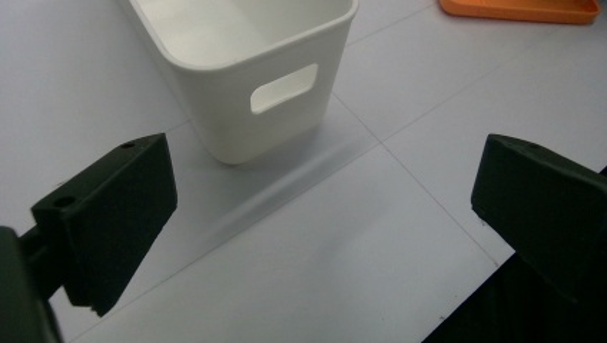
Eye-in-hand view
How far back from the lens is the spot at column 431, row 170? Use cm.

21.7

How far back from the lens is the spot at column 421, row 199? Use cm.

20.6

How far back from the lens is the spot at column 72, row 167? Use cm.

20.2

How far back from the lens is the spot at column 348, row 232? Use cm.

19.3

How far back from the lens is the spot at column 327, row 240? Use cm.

19.0

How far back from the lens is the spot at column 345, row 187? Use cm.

20.7

